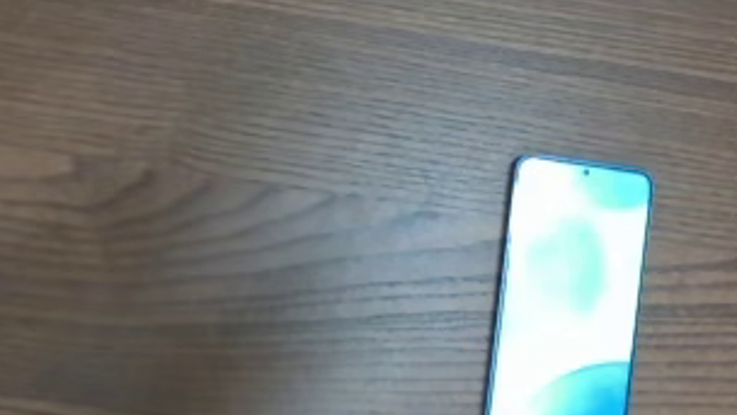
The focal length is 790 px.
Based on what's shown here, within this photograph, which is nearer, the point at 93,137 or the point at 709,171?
the point at 93,137

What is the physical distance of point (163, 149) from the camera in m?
0.398

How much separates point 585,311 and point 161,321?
0.218 meters

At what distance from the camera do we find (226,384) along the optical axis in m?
0.394

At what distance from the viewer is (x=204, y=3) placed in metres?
0.406

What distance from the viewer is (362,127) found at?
41.2cm

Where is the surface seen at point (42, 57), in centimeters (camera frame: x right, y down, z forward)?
(-16.3, -7.5, 39.3)

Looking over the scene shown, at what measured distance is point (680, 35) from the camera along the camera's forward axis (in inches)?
17.27

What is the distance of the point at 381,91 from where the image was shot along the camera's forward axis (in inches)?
16.32

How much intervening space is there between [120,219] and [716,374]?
327 mm

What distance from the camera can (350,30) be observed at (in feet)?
1.361

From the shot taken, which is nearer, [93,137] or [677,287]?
[93,137]

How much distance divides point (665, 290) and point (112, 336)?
29.1 cm

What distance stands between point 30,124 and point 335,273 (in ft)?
0.557

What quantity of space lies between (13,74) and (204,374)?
17.8 cm

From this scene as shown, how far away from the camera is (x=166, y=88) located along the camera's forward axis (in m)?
0.400

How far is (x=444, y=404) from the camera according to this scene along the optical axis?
1.336ft

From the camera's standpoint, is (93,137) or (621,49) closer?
(93,137)

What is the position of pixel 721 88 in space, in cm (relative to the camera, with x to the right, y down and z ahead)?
(19.3, -6.5, 43.9)

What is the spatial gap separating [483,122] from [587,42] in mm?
73

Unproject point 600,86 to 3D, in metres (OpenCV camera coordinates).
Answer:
(0.124, -0.065, 0.431)
